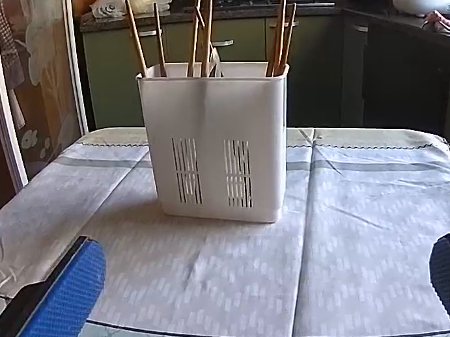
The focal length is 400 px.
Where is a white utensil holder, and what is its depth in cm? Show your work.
Pixel: (213, 133)
Edges: (147, 140), (285, 142)
Size in the image = sqrt((285 - 147)^2 + (142 - 140)^2) = 138 px
Physical size ≈ 13.8 cm
Depth = focal length * physical size / size in the image = 400 * 13.8 / 138 = 40.0 cm
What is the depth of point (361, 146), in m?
0.586
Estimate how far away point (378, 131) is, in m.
0.638
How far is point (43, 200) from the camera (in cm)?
45.8
